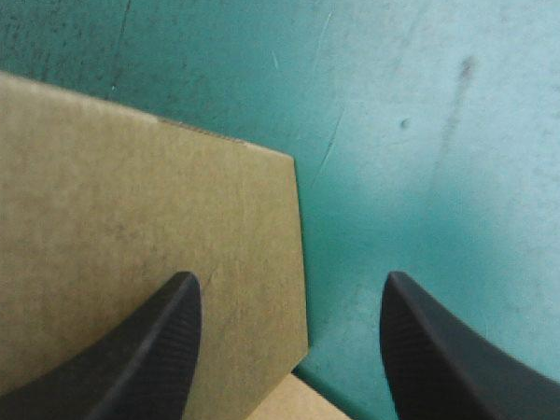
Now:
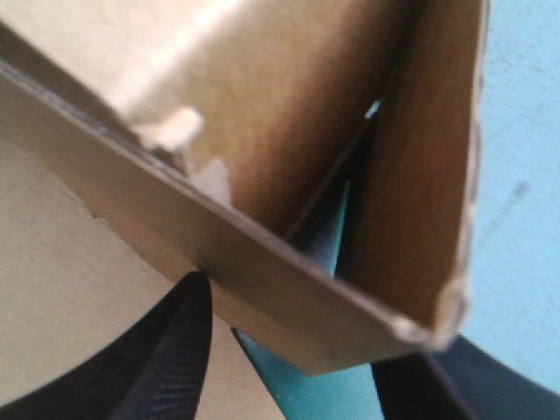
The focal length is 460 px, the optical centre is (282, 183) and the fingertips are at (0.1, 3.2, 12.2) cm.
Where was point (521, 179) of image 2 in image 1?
[463, 57]
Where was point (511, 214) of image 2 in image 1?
[466, 101]
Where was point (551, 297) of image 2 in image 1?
[540, 170]
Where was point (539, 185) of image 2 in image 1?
[486, 52]
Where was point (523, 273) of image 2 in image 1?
[500, 160]
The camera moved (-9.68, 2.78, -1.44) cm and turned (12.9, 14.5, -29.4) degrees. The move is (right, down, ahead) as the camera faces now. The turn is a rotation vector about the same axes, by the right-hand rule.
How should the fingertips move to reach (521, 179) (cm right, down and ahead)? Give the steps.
Same point in image 1: (463, 57)
Lens distortion: small
Corrected for the turn = (463, 57) rotated by (-12.9, -14.5, 29.4) degrees = (350, 232)
Shift in x = 350 - 521 = -171 px
Pixels from centre = 350 - 282 = 68 px
Depth = (focal length * move right - pixels from centre * move ahead) / shift = (460 * (-9.68) - 68 * (-1.44)) / (-171) = (-4452.8 - (-97.92)) / (-171) = -4354.88 / (-171) = 25.5 cm
Right of the camera: about 13.1 cm
Down from the camera: about -0.2 cm
Offset = (right, down, depth) - fingertips = (13.1, -0.2, 25.5) - (0.1, 3.2, 12.2) = (13.0, -3.4, 13.3) cm
Between the fingers? no
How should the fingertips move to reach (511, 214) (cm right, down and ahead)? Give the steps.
Same point in image 1: (466, 101)
Lens distortion: small
Corrected for the turn = (466, 101) rotated by (-12.9, -14.5, 29.4) degrees = (336, 270)
Shift in x = 336 - 511 = -175 px
Pixels from centre = 336 - 282 = 54 px
Depth = (focal length * move right - pixels from centre * move ahead) / shift = (460 * (-9.68) - 54 * (-1.44)) / (-175) = (-4452.8 - (-77.76)) / (-175) = -4375.04 / (-175) = 25.0 cm
Right of the camera: about 12.3 cm
Down from the camera: about 1.6 cm
Offset = (right, down, depth) - fingertips = (12.3, 1.6, 25.0) - (0.1, 3.2, 12.2) = (12.2, -1.6, 12.8) cm
Between the fingers? no
